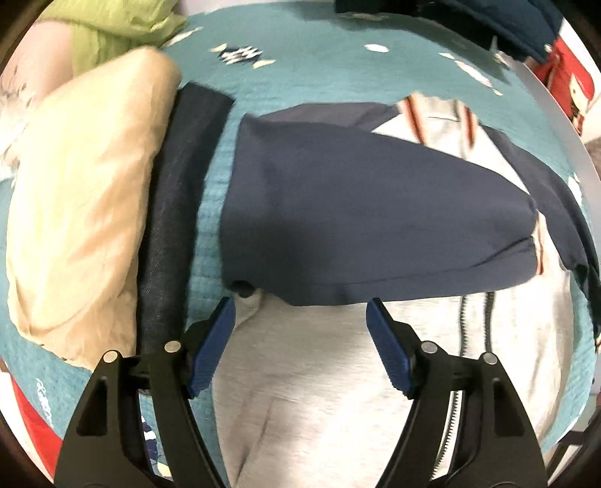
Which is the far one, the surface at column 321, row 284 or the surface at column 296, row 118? The surface at column 296, row 118
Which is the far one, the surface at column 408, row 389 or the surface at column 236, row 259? The surface at column 236, row 259
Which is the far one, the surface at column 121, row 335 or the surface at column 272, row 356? The surface at column 272, row 356
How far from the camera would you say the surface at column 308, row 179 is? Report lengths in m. Approximately 0.195 m
